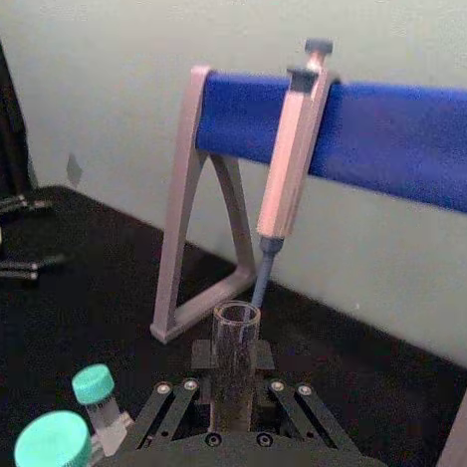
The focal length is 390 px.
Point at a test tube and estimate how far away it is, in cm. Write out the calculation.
Location: (225, 391)
Edges: (211, 364), (255, 368)
Apparent size = √((255 - 211)² + (368 - 364)²) = 44 px
Physical size ≈ 1.6 cm
Distance = focal length × physical size / apparent size = 390 × 1.6 / 44 = 14.2 cm
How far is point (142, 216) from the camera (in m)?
0.71
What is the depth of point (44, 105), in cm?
82.3
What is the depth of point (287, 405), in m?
0.13
